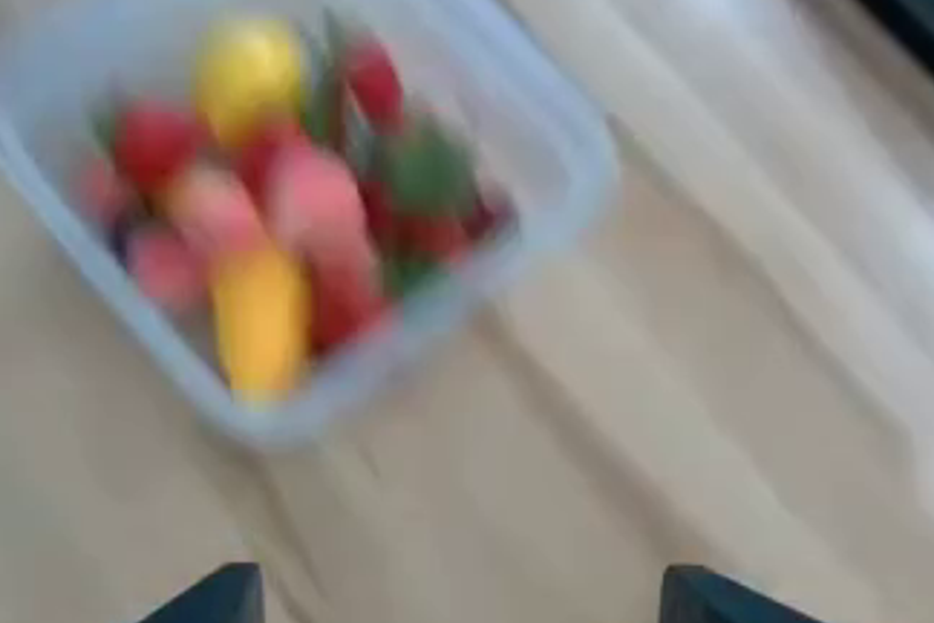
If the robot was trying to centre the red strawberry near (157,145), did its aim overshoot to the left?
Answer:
No.
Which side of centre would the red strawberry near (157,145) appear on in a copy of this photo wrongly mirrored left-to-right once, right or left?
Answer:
Right.
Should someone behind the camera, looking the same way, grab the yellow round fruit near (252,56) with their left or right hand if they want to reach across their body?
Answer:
Right.
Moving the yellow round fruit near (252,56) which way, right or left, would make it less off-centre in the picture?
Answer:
Right.
